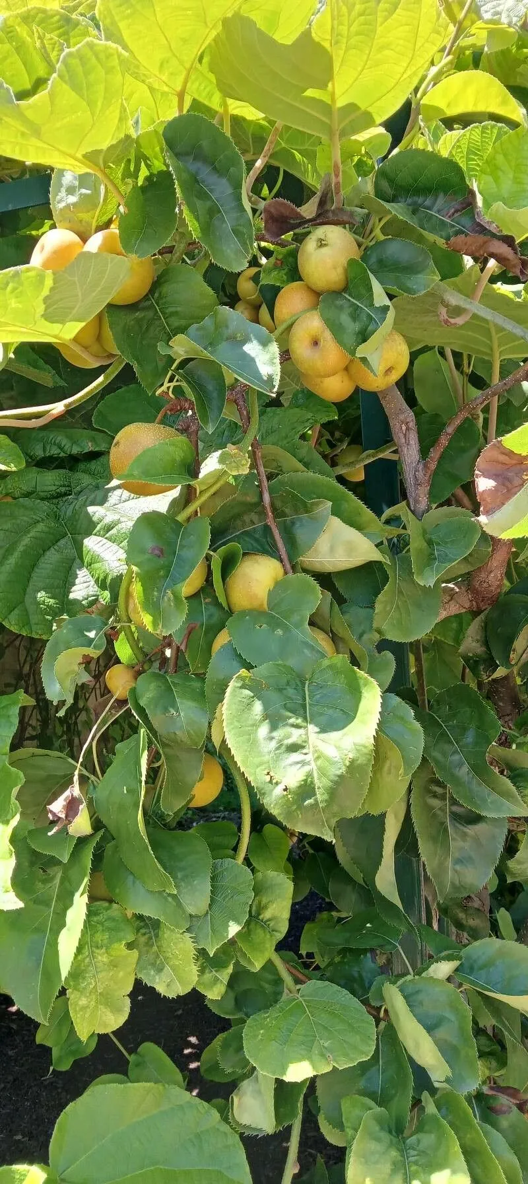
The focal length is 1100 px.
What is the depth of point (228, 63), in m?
0.69
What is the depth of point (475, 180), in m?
0.74
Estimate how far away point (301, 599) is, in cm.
67.1
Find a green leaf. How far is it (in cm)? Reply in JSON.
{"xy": [304, 740], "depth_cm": 61.1}
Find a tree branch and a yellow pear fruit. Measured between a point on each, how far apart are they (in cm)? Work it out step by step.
Tree branch: pixel (406, 448), depth: about 83.2 cm
Yellow pear fruit: pixel (136, 267), depth: about 71.6 cm
Difference across the image: about 21.7 cm
Depth difference = 83.2 - 71.6 = 11.6 cm
Distance = sqrt(difference across the image^2 + depth difference^2) = sqrt(21.7^2 + 11.6^2) = 24.6 cm
